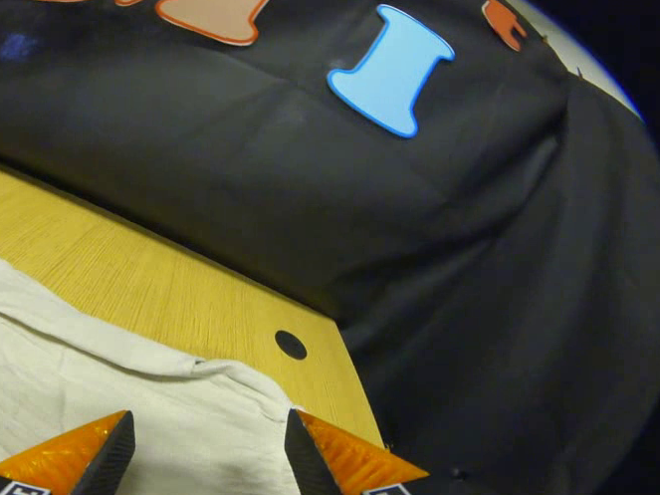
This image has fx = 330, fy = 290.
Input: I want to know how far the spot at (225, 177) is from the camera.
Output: 0.431m
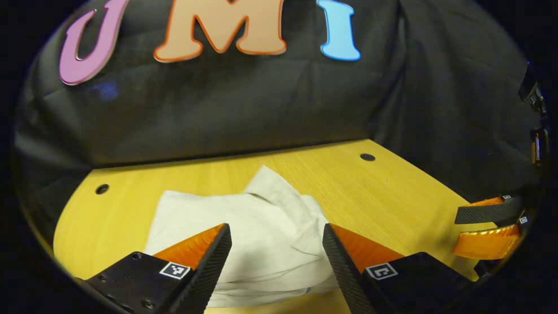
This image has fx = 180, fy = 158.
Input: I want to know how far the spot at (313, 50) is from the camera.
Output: 0.423m
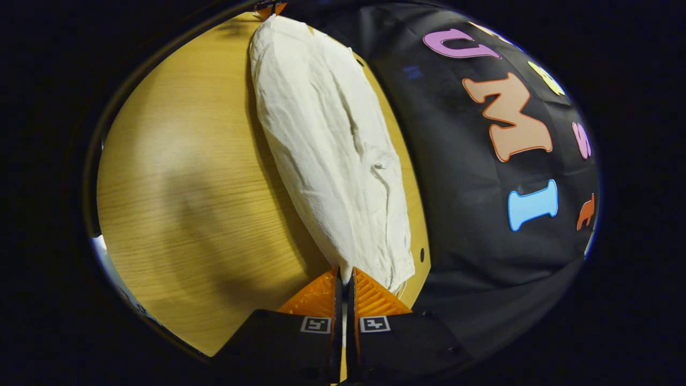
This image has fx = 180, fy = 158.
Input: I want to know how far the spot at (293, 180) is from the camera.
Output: 0.132m
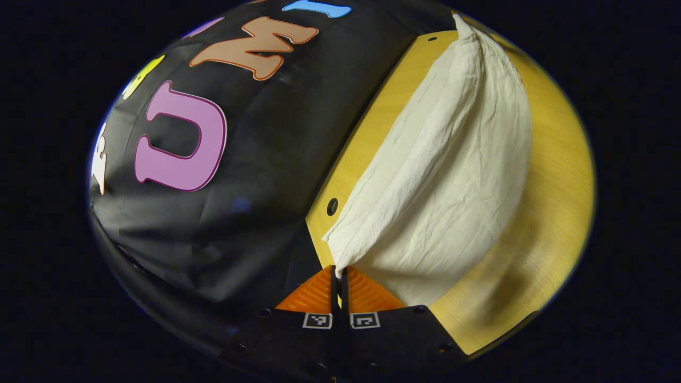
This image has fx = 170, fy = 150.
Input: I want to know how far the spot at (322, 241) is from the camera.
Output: 0.447m
